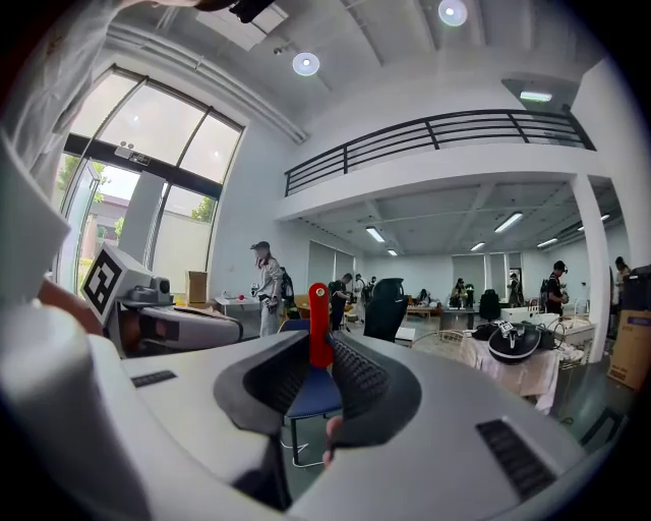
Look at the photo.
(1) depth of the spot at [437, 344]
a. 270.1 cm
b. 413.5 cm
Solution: a. 270.1 cm
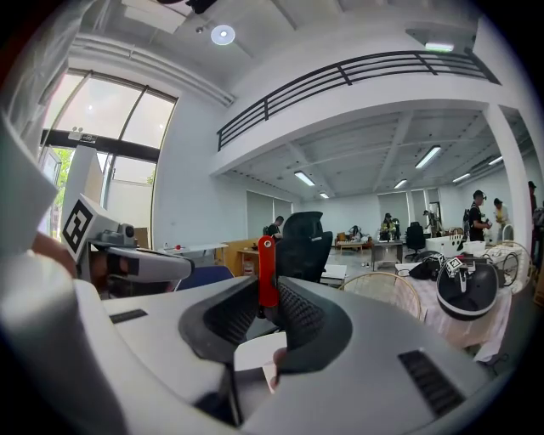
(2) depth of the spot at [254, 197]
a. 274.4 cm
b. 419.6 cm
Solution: b. 419.6 cm
